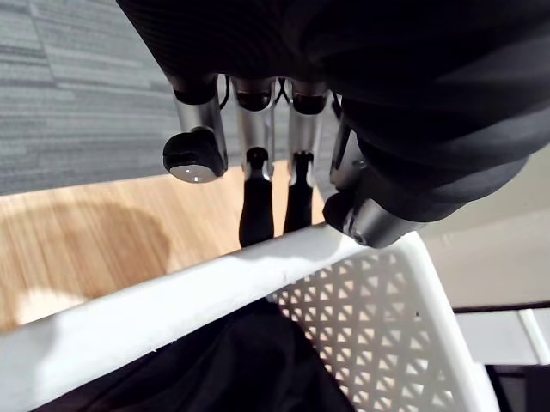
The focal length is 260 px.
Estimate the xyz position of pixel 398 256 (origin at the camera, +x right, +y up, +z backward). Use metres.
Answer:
(0.059, -0.021, -0.130)

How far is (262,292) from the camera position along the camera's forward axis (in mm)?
95

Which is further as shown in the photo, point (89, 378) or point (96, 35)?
point (96, 35)

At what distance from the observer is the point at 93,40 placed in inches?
26.76

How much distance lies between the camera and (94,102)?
0.632 m

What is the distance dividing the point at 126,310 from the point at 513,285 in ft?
1.119

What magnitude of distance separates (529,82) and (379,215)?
0.163 feet

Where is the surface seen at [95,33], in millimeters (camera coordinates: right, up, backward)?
(-506, 492, -690)

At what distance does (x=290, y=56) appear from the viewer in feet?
0.225

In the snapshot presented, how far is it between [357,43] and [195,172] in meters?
0.079

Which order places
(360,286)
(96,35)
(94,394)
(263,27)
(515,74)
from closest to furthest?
(515,74) < (263,27) < (94,394) < (360,286) < (96,35)

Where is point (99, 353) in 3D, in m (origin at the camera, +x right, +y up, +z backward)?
(-0.047, -0.036, -0.065)

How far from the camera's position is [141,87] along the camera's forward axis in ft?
2.409

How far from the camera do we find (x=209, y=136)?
0.355 ft

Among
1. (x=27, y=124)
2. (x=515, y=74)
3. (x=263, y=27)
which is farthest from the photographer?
(x=27, y=124)

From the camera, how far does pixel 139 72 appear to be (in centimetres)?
74.6

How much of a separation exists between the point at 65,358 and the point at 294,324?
14.6cm

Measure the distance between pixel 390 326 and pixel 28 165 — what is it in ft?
2.262

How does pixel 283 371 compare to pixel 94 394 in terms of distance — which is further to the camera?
pixel 283 371

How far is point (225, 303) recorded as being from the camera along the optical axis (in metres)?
0.085

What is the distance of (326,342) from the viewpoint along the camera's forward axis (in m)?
0.176

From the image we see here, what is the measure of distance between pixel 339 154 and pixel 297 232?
3.6 cm

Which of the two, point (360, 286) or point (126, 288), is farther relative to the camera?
point (360, 286)
